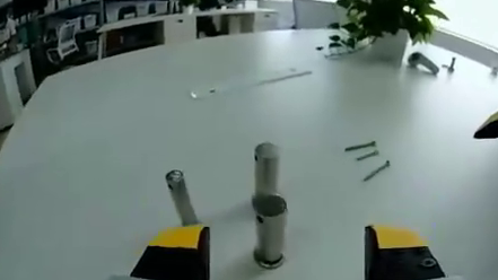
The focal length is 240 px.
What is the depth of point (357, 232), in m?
0.193
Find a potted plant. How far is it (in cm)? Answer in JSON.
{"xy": [392, 12], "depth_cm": 69.7}
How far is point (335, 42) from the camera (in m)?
0.702
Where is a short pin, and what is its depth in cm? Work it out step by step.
Location: (269, 228)
Opposite edges: (256, 230), (285, 230)
Apparent size = 285 - 256 = 29 px
Real size ~ 1.8 cm
Distance from the camera = focal length * real size / apparent size = 240 * 1.8 / 29 = 14.9 cm
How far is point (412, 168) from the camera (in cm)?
27.2
